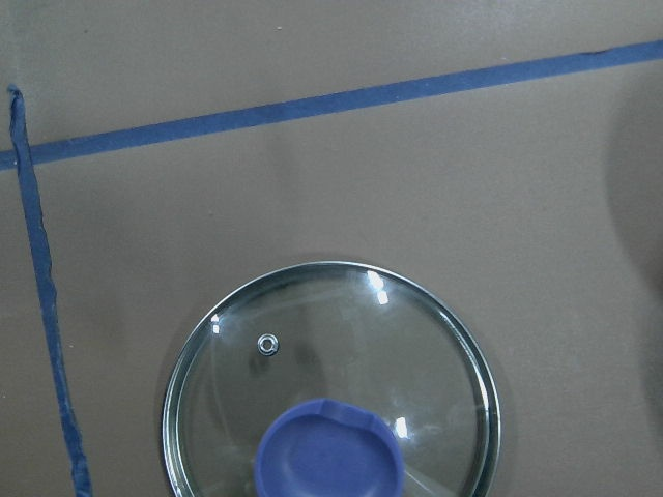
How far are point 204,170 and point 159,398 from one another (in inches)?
4.82

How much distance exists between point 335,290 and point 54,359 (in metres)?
0.15

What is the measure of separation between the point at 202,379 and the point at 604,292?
21.7 centimetres

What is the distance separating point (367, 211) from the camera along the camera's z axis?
253 mm

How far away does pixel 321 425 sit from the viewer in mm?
206

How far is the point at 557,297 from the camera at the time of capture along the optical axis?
0.25 meters

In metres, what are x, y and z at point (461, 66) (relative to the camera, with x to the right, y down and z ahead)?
(0.068, -0.097, 0.252)

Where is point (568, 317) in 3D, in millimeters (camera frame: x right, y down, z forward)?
(125, 35, 254)

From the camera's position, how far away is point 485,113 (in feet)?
0.83

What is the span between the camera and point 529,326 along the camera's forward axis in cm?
25.4

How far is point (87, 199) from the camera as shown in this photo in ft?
0.83

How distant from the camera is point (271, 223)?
0.830 feet

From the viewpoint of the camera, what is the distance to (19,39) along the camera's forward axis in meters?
0.25

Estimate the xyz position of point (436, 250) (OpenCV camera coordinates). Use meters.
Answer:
(0.055, -0.001, 0.254)

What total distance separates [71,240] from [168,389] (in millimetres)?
93

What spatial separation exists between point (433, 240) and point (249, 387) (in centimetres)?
12.4

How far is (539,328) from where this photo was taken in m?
0.25

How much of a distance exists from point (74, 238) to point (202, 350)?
0.09 m
